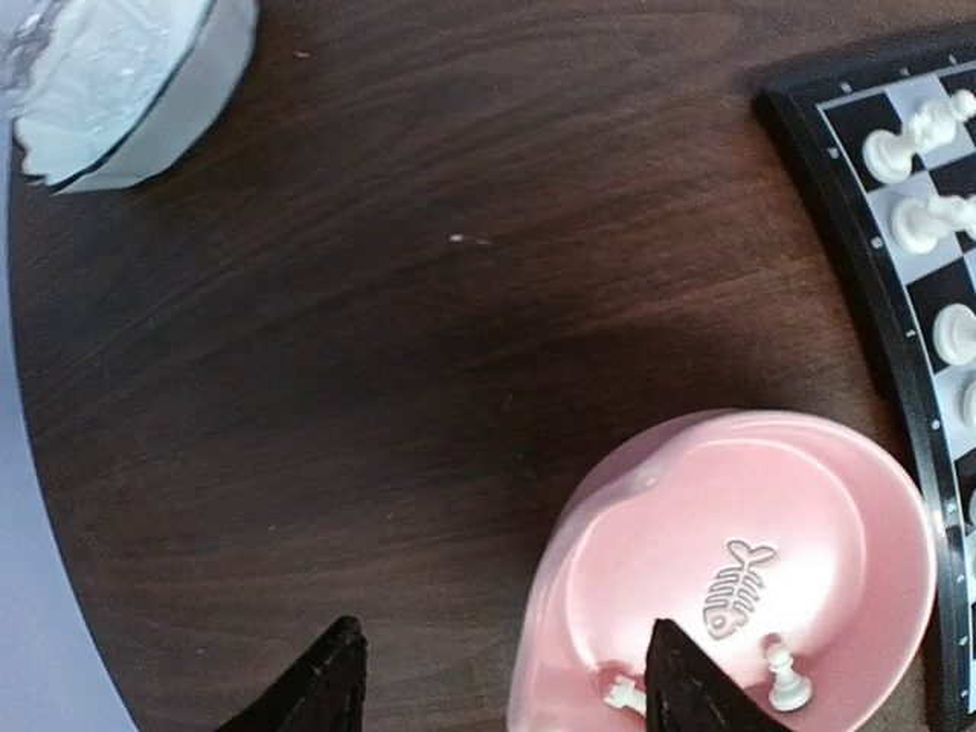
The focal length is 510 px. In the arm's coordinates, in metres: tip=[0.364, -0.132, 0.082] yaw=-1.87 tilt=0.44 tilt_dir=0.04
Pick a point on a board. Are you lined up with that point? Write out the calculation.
Board: pixel (821, 105)
Going straight down, the gripper lands at: (527, 584)
Offset right in the picture: about 0.096 m
Offset up in the picture: about 0.143 m
Picture right, in the arm's axes = (cos(yaw), sin(yaw)) = (cos(-1.87), sin(-1.87)) = (-0.295, -0.956)
Picture up, in the arm's axes = (-sin(yaw), cos(yaw)) = (0.956, -0.295)
Move = offset right * picture right + offset up * picture up = 0.096 * (-0.295, -0.956) + 0.143 * (0.956, -0.295) = (0.108, -0.134) m
Goal = tip + move = (0.364, -0.132) + (0.108, -0.134) = (0.472, -0.266) m
Length of the move = sqrt(0.108^2 + (-0.134)^2) = 0.172 m
Lined up (within 0.02 m)? 0.172 >= 0.02, so no
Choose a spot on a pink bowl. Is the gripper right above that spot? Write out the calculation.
Pink bowl: pixel (795, 494)
Going straight down, the gripper lands at: (527, 584)
Offset right in the picture: about 0.083 m
Offset up in the picture: about 0.016 m
Picture right, in the arm's axes = (cos(yaw), sin(yaw)) = (cos(-1.87), sin(-1.87)) = (-0.295, -0.956)
Picture up, in the arm's axes = (-sin(yaw), cos(yaw)) = (0.956, -0.295)
Move = offset right * picture right + offset up * picture up = 0.083 * (-0.295, -0.956) + 0.016 * (0.956, -0.295) = (-0.009, -0.084) m
Goal = tip + move = (0.364, -0.132) + (-0.009, -0.084) = (0.355, -0.216) m
Length of the move = sqrt((-0.009)^2 + (-0.084)^2) = 0.084 m
Lined up (within 0.02 m)? 0.084 >= 0.02, so no
